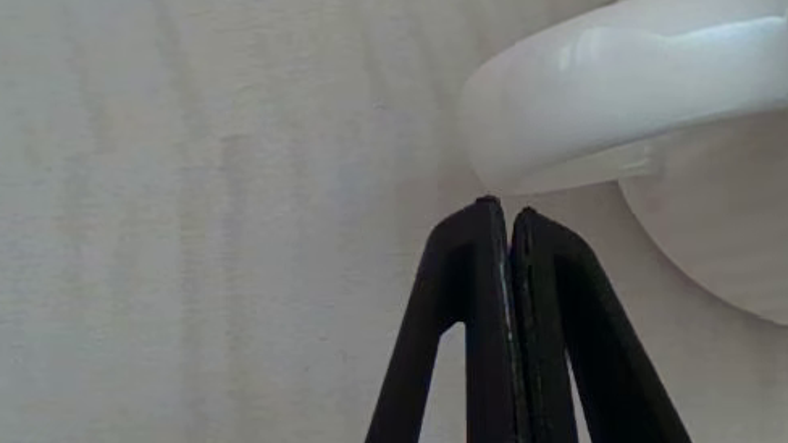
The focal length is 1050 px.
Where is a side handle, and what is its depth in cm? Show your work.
Pixel: (637, 76)
Edge pixels: (609, 4), (660, 138)
Size in the image = √((660 - 609)² + (138 - 4)²) = 143 px
Real size ≈ 1.7 cm
Depth = focal length · real size / size in the image = 1050 · 1.7 / 143 = 12.5 cm
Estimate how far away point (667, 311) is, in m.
0.20
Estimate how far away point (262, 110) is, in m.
0.20
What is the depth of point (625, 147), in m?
0.14
